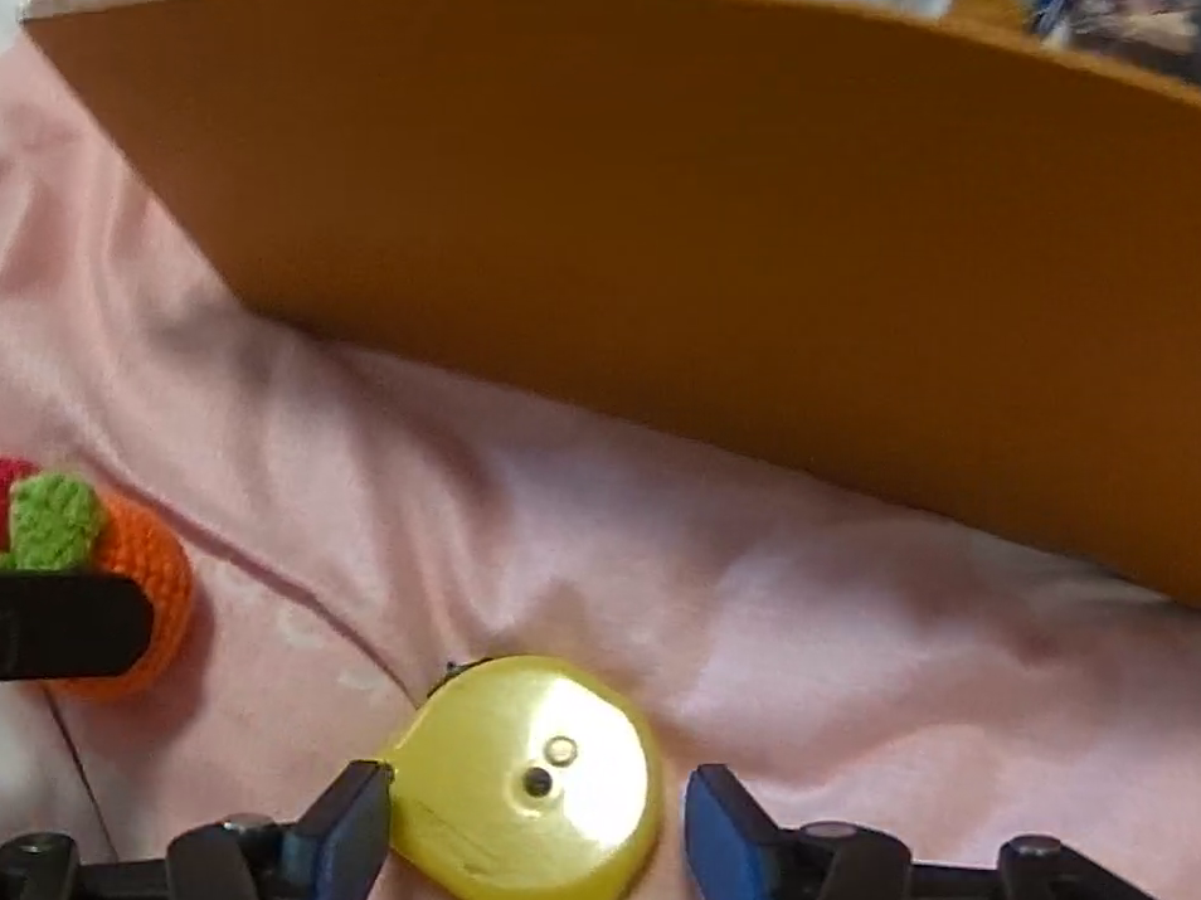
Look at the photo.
How far is it from the orange-rimmed box seen at x=1084, y=305 over to the yellow tape measure seen at x=525, y=793?
12.8 cm
Looking at the picture, what's the actual width of the yellow tape measure seen at x=525, y=793?
5.3 cm
Now determine: the crocheted toy seen at x=28, y=515 or the orange-rimmed box seen at x=1084, y=305, which is farther from the camera?
The crocheted toy
What depth would a depth sensor at the camera report for the yellow tape measure seen at x=525, y=793?
17.6 cm
